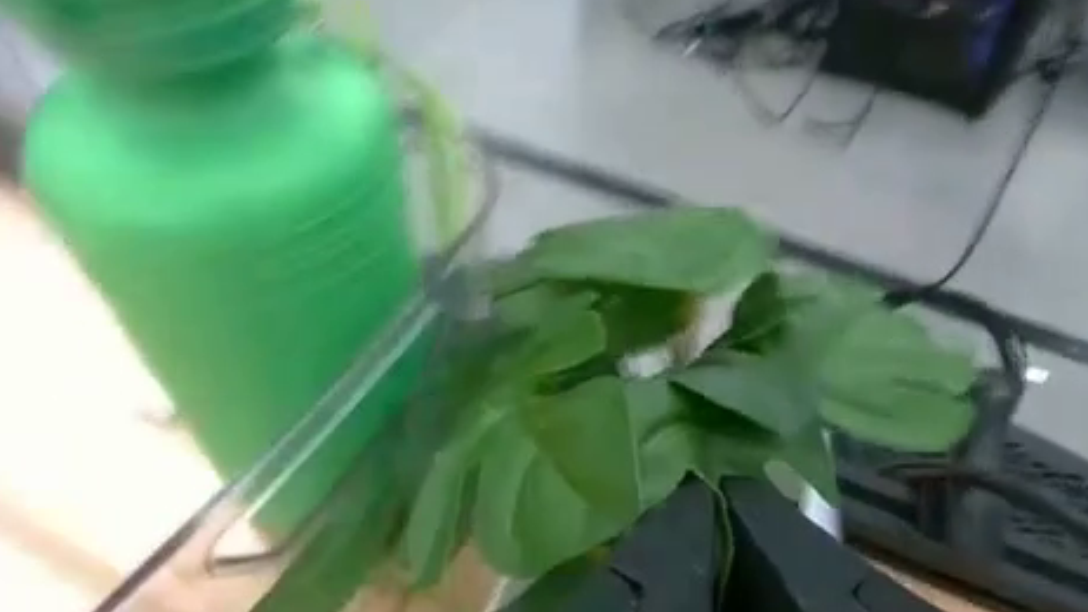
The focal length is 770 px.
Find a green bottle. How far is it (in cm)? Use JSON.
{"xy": [213, 156], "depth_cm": 13.4}
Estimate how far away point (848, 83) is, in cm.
190.3
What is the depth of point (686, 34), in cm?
201.3
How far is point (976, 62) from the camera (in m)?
1.739
